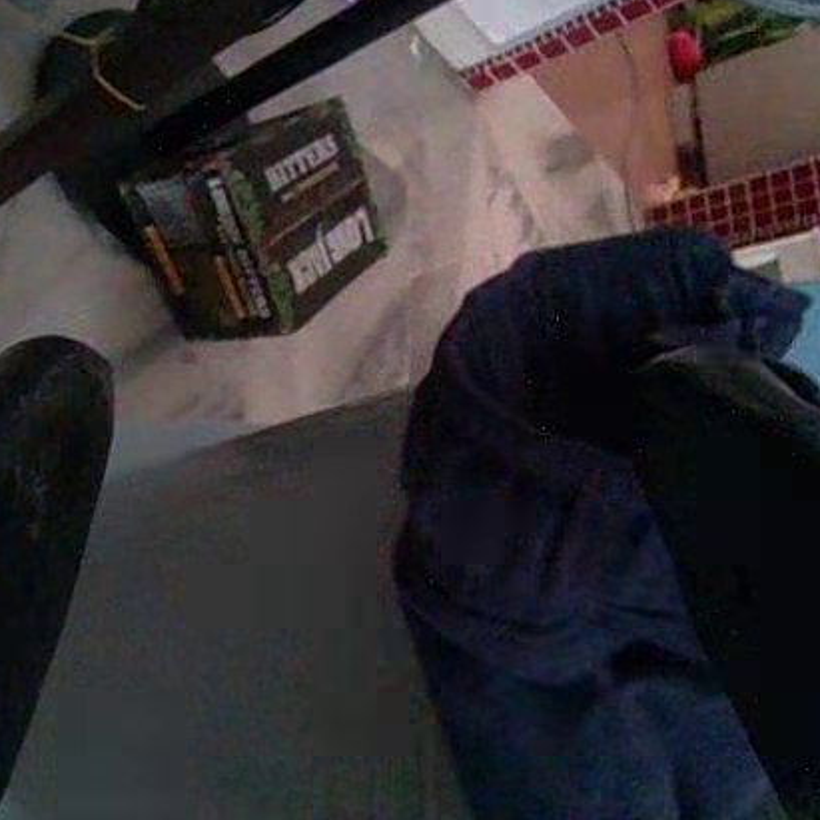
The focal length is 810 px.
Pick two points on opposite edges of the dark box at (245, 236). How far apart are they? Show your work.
Real size ~ 27.7 cm
Edge pixels: (151, 268), (371, 195)
Size in the image = sqrt((371 - 151)**2 + (268 - 195)**2) = 232 px
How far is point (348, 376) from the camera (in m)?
1.140
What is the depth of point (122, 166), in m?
0.897
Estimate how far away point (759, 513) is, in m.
0.073
